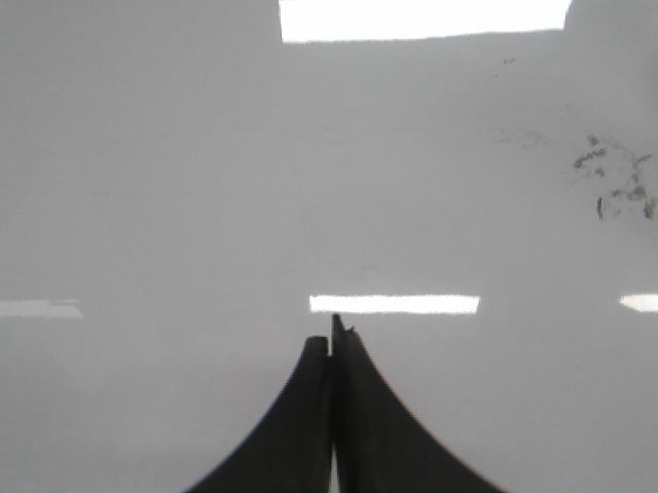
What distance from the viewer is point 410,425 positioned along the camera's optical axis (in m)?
0.077

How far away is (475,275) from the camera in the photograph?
0.334 metres

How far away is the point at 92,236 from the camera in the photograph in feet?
1.159

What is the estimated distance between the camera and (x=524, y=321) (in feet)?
1.072

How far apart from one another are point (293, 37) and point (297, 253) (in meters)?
0.164

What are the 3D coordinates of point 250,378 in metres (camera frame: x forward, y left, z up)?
(0.329, 0.049, -0.093)

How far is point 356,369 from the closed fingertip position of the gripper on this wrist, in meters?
0.023

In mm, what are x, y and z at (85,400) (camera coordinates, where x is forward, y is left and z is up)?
(332, 156, -107)

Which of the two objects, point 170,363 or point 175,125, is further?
point 175,125

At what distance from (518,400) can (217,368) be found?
192mm

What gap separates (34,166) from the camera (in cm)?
36.6

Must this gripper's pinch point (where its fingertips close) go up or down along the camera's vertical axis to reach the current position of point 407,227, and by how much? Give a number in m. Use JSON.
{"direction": "up", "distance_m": 0.037}

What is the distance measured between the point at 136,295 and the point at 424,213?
0.665 feet

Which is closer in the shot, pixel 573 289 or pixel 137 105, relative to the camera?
pixel 573 289

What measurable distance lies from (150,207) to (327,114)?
142mm

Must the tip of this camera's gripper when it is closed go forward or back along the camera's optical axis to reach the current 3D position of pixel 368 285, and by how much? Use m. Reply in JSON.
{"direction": "forward", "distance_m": 0.220}

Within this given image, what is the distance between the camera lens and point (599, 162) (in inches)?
13.75

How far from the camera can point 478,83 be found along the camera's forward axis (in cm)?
36.6

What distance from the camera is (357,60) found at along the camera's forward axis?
1.227ft

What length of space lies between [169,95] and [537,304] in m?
0.295

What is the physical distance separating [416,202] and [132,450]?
245 millimetres

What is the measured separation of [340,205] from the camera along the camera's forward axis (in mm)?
349

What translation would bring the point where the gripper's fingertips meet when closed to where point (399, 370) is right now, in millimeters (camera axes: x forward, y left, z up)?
(208, -44, -55)

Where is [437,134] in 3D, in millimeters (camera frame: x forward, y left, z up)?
(359, -79, 71)

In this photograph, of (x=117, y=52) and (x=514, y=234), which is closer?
(x=514, y=234)
